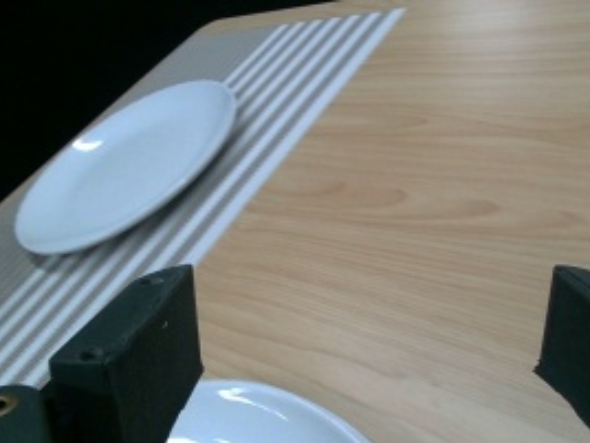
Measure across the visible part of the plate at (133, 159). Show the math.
Real size: about 19.6 cm
Opposite edges: (19, 238), (231, 96)
Size in pixels = sqrt((231 - 19)^2 + (238 - 96)^2) = 255 px
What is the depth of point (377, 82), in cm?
34.4
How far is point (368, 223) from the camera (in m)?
0.251
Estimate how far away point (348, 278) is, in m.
0.232
